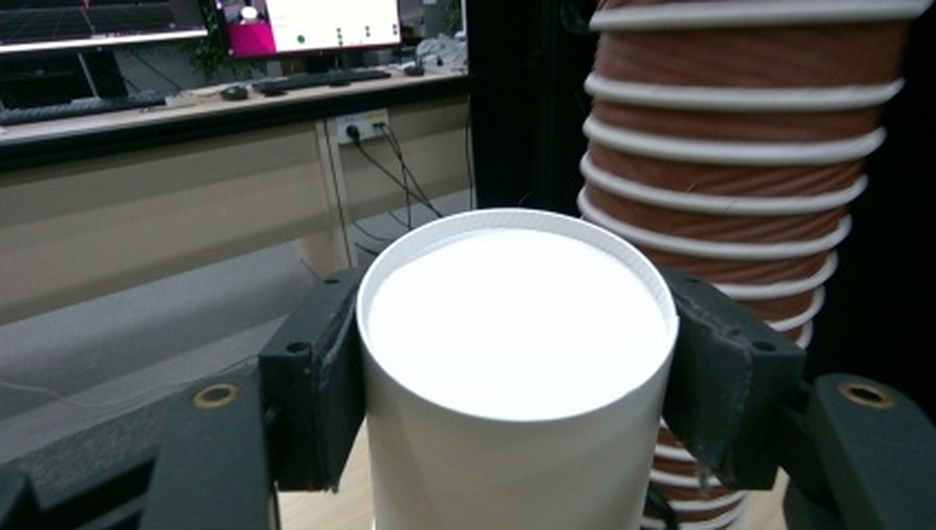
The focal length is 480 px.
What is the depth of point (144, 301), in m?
1.882
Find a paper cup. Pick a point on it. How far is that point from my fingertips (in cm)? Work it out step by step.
Where the fingertips would meet: pixel (508, 297), depth ≈ 11.4 cm
Paper cup: pixel (517, 325), depth ≈ 8.4 cm
Forward = object depth - fingertip depth = 8.4 - 11.4 = -3.0 cm
Right of the fingertips ≈ -0.1 cm
Down from the fingertips ≈ 0.3 cm
Total distance = √(forward² + right² + down²) = √((-3.0)² + (-0.1)² + 0.3²) = 3.0 cm
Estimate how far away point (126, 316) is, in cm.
179.1
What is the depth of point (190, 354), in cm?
157.4
